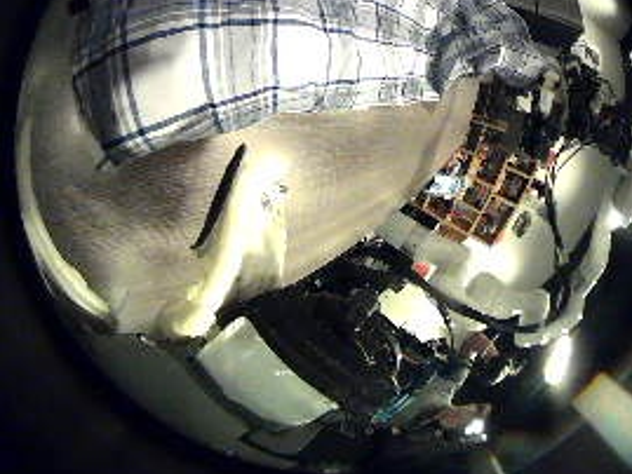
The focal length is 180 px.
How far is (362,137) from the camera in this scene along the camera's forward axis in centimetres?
16.3

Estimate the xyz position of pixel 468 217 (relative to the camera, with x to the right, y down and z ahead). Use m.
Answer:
(2.164, -0.059, 2.084)

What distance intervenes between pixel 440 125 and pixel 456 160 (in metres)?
1.498

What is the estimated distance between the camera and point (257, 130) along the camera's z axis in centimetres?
10.1

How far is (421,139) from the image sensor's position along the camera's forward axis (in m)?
0.257

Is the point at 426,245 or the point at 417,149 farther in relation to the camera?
the point at 426,245

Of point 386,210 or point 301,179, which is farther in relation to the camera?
point 386,210

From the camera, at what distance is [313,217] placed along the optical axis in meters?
0.204

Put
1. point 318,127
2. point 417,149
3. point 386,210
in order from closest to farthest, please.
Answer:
point 318,127 → point 417,149 → point 386,210

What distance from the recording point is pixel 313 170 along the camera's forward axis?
156 millimetres

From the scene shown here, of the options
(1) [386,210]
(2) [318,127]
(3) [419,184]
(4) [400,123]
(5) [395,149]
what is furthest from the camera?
(3) [419,184]

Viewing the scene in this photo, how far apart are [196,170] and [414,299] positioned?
3889 mm

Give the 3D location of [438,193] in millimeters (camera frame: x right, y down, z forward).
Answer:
(1122, -307, 1405)

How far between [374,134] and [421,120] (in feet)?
0.445

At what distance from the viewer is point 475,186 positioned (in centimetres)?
167.2

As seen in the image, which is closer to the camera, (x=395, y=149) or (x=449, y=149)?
(x=395, y=149)

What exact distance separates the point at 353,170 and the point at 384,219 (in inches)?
7.88

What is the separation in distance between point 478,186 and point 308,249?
97.99 inches

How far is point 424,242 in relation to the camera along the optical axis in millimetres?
422

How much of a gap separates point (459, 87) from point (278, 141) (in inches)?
19.33

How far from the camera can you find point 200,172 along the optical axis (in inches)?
4.01

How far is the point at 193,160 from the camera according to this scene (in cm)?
9.4

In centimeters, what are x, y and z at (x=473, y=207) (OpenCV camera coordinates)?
(196.5, -15.7, 177.5)
